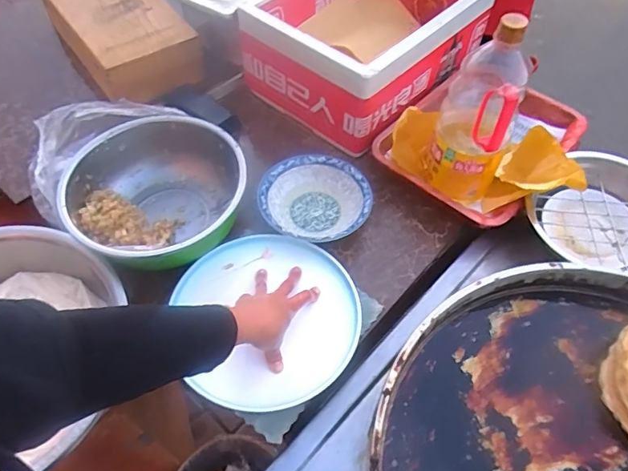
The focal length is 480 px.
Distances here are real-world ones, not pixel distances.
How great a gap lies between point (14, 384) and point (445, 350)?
514 millimetres

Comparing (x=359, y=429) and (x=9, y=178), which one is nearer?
(x=359, y=429)

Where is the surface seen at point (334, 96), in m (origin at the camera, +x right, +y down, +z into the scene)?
(0.034, -0.233, 0.802)

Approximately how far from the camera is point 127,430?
715mm

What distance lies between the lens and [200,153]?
2.619 feet

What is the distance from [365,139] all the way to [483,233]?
260 mm

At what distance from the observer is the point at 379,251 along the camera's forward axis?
75.8cm

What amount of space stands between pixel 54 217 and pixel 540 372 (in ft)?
2.458

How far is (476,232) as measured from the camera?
0.778 meters

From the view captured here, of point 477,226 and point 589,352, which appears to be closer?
point 589,352

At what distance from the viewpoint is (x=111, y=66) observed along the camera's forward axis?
0.847 meters

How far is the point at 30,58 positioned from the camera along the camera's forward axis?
980 mm

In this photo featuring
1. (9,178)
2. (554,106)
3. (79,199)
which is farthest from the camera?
(554,106)

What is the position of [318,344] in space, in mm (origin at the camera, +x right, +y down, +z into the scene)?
(5, 146, 635)

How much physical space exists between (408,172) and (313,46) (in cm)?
25.4

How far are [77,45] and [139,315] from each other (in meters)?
0.669

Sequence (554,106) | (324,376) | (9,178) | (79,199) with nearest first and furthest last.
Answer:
1. (324,376)
2. (79,199)
3. (9,178)
4. (554,106)

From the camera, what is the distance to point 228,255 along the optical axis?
0.711 metres

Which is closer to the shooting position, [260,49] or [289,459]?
[289,459]

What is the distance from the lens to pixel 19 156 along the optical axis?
0.818m

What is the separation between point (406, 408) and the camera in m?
0.603

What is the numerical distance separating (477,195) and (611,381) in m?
0.337

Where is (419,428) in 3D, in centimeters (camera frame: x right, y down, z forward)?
(13.2, 24.0, 59.0)
